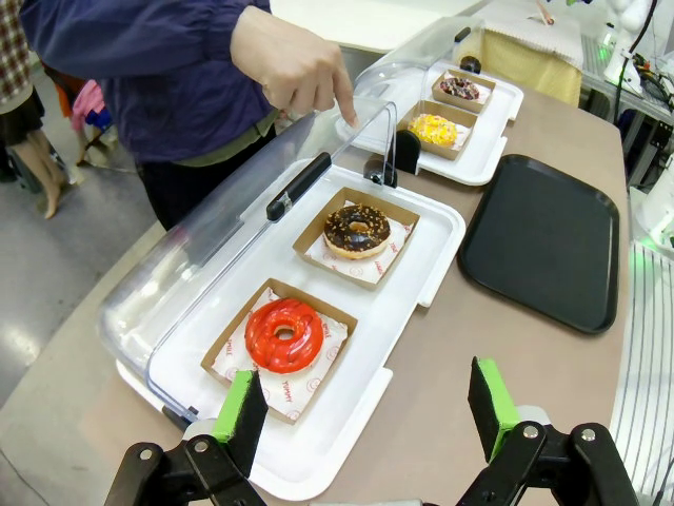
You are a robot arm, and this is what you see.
Query: I need the actual distance from the black tray at (542, 237) to the nut donut at (357, 231), not the on-screen one. Use cm. Roughly is fine.
Result: 31 cm
Query: The nut donut at (357, 231): more than 100 cm from the lens or not? Write 1 for yes and 0 for no.
Result: 0
Query: Find the distance between the spot at (444, 334) and the spot at (76, 265). Use cm. Roughly is fine.
Result: 205 cm
Query: I'd like the distance from the camera to the spot at (39, 106). Use cm. Roughly is fine.
Result: 161 cm
Query: Any idea how far the spot at (423, 32) is from the spot at (39, 106) in cm? Roughly is fine.
Result: 217 cm
Query: The spot at (326, 79) vs the black tray at (542, 237): is the first one nearer the camera? Write 1 for yes and 0 for no.
Result: 1
Query: Depth estimate for the spot at (301, 38), please. Use cm. Roughly is fine.
Result: 32 cm
Query: What's the range from the camera to the spot at (423, 32) in cm? Roughly is fine.
Result: 70 cm
